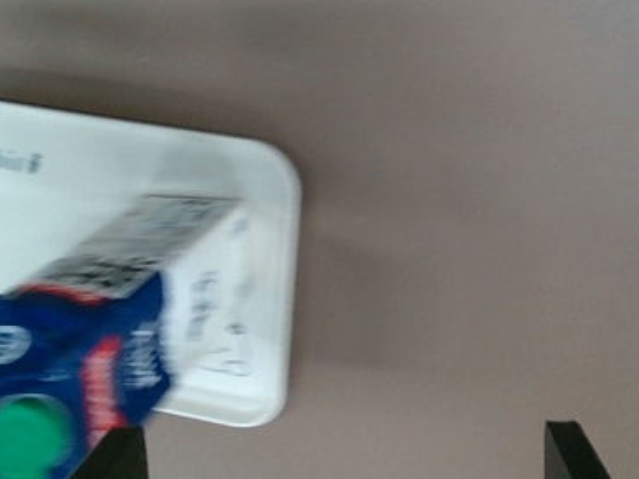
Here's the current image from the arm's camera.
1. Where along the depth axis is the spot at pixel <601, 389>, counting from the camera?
43.8 cm
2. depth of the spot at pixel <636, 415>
43.9 cm
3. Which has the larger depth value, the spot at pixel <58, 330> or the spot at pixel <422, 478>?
the spot at pixel <422, 478>
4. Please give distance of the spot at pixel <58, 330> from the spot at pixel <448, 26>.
25.7 cm
